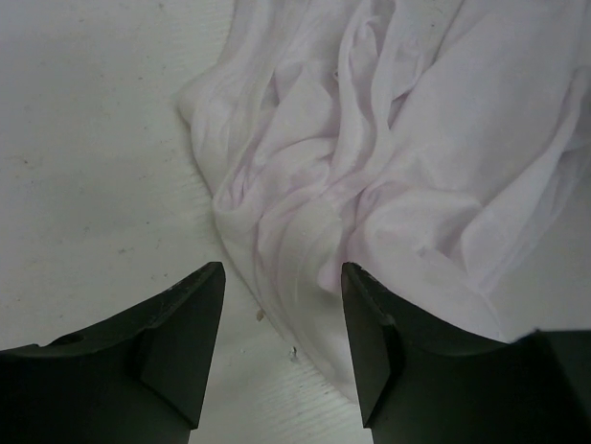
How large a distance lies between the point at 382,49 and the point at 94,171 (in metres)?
0.181

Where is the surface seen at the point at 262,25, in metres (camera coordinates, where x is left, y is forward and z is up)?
(0.019, 0.217, 0.113)

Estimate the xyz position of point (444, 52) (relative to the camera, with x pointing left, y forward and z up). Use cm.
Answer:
(-9.6, 24.1, 10.9)

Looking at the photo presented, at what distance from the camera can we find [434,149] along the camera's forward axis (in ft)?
0.762

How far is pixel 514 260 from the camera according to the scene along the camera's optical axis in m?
0.237

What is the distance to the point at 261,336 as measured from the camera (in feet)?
0.656

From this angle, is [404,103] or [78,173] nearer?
[78,173]

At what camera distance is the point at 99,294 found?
0.185 m

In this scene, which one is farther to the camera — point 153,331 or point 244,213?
point 244,213

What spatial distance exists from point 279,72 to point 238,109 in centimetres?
3.4

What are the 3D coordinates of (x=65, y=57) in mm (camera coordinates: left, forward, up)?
(119, 193, 86)

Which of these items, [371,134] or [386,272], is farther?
[371,134]

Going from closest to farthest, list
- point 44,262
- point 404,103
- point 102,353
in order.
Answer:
point 102,353
point 44,262
point 404,103

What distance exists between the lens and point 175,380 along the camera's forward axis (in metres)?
0.092

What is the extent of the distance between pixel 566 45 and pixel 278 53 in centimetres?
20.5

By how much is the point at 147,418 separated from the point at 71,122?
170 mm

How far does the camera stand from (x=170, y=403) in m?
0.088

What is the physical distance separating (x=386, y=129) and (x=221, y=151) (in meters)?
0.099

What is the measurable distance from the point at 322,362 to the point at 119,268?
11.6 cm

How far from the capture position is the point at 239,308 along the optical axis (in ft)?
0.652

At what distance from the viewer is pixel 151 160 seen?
0.196m

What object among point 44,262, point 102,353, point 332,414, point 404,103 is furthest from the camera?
point 404,103

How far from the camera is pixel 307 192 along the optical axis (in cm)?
20.5
